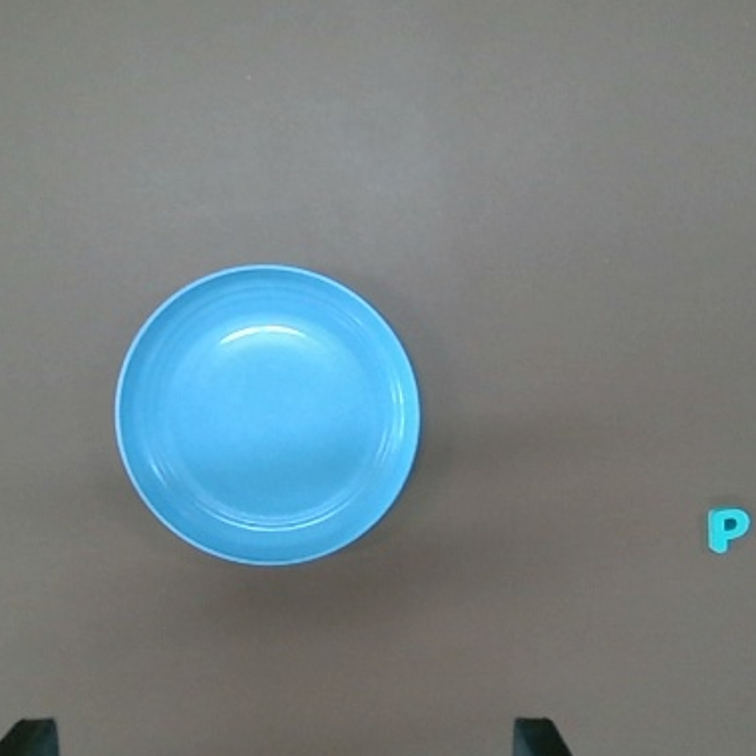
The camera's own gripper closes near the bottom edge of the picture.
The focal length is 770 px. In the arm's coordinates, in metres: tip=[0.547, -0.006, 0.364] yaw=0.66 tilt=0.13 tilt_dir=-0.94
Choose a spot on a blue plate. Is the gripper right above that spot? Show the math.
Blue plate: at (267, 414)
Where the gripper would land: (322, 422)
Error right in the image ≈ -0.037 m
Error up in the image ≈ 0.005 m
Image right, in the arm's axes = (cos(yaw), sin(yaw)) = (cos(0.66), sin(0.66)) = (0.790, 0.613)
Image up, in the arm's axes = (-sin(yaw), cos(yaw)) = (-0.613, 0.790)
Move = error right · image right + error up · image up = -0.037 · (0.790, 0.613) + 0.005 · (-0.613, 0.790) = (-0.032, -0.019) m
Goal = tip + move = (0.547, -0.006) + (-0.032, -0.019) = (0.515, -0.025) m
Distance to move = √((-0.032)² + (-0.019)²) = 0.037 m
Lined up (within 0.02 m)? 0.037 ≥ 0.02, so no
